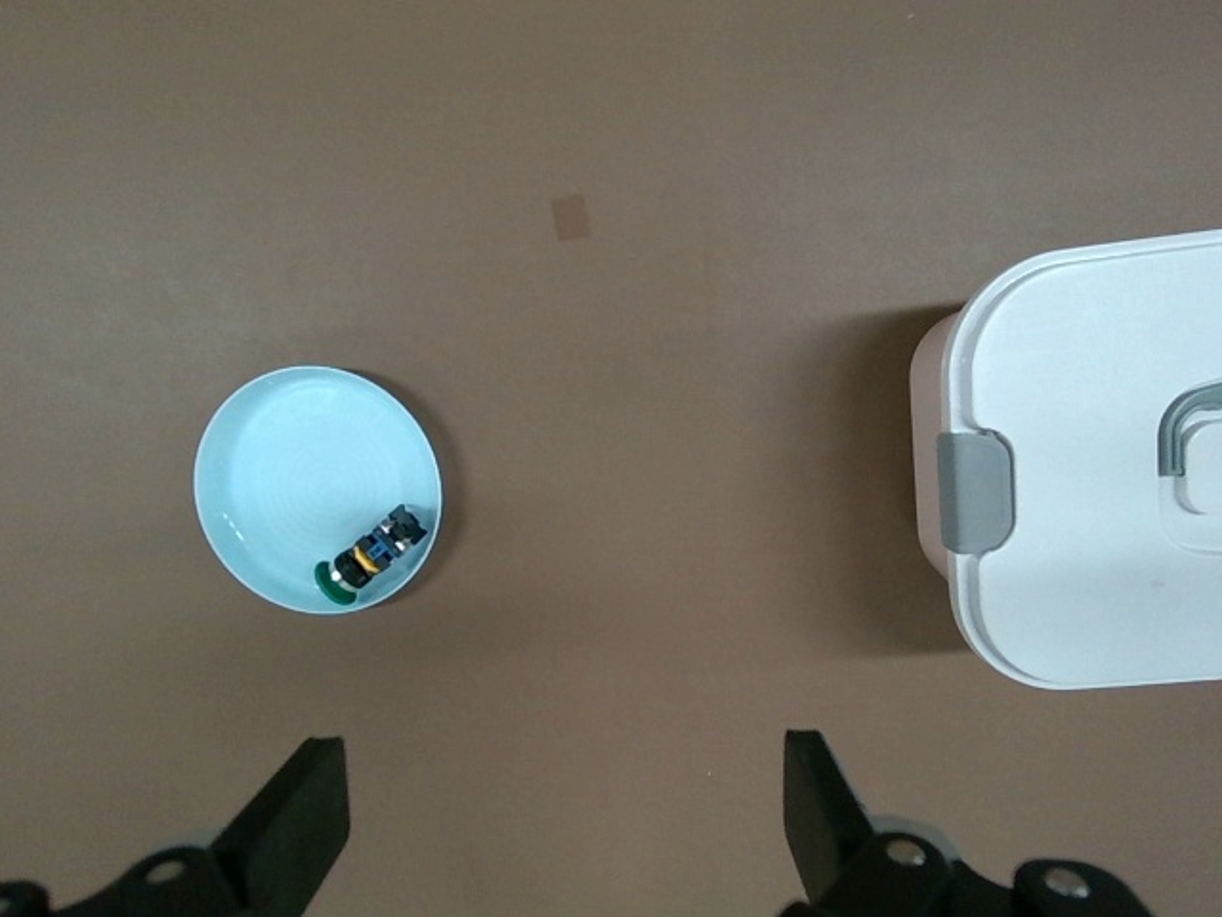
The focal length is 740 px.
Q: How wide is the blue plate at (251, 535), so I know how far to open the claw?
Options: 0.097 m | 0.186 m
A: 0.186 m
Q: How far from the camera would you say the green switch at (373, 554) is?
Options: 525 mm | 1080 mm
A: 525 mm
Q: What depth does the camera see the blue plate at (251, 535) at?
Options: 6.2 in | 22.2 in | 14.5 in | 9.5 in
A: 22.2 in
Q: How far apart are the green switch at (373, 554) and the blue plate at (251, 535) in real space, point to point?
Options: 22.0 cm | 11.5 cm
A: 11.5 cm
